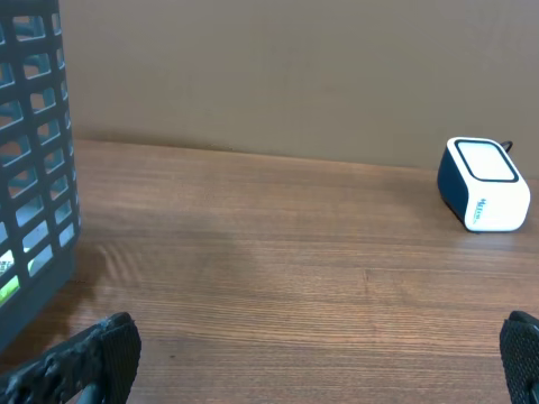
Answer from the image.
Operator: Check the distance from my fingertips to the grey basket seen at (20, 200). In cm, please.
Robot: 26.2 centimetres
